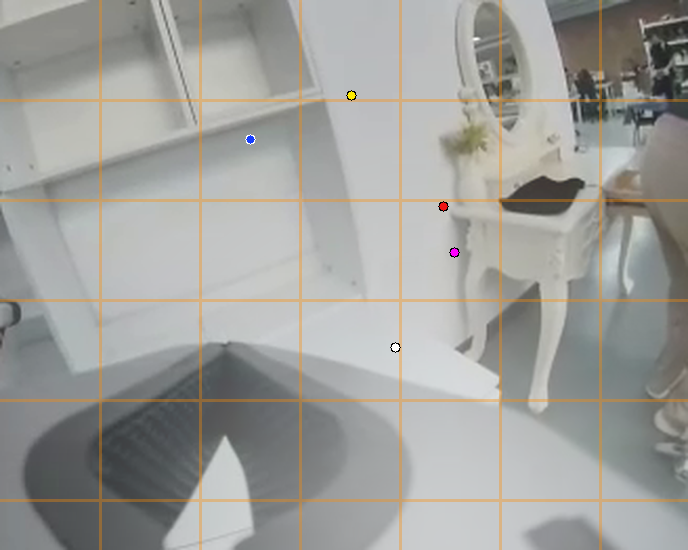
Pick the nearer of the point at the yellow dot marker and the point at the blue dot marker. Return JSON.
{"result": "point at the blue dot marker"}
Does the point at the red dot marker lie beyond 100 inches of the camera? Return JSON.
{"result": false}
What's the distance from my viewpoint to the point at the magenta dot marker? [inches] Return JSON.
{"result_in": 54.6}
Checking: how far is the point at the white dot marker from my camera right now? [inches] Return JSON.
{"result_in": 27.3}
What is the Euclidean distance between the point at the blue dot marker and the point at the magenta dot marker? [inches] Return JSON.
{"result_in": 38.0}
